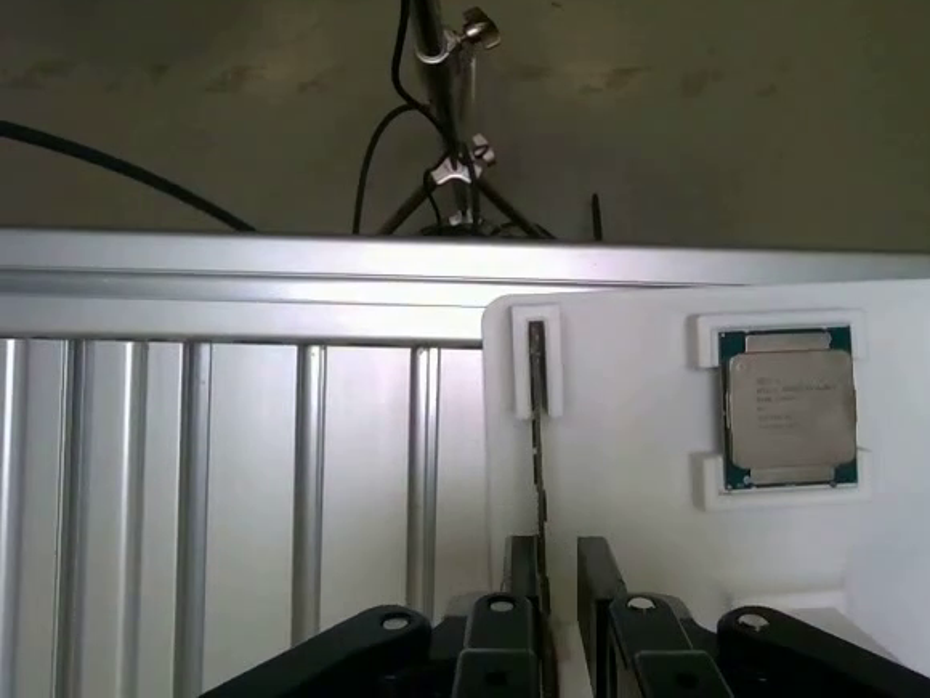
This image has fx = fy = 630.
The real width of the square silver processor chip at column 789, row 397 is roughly 4.3 centimetres.
